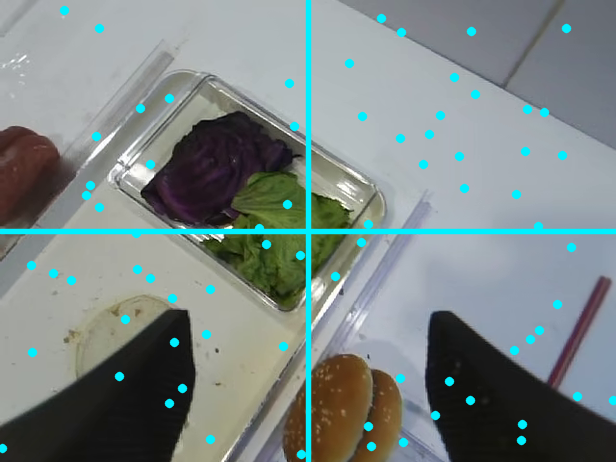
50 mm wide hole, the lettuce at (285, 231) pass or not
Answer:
no
